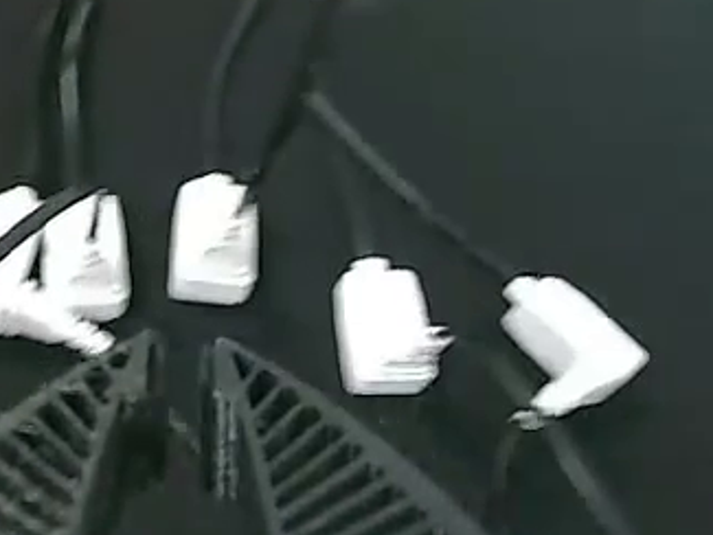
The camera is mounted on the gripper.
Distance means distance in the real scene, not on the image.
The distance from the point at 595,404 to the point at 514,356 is 1.5in.
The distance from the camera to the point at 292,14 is 18.7in.
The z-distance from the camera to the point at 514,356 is 17.0in.
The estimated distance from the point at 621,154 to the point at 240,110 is 7.3in.
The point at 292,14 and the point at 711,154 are 8.5in apart.
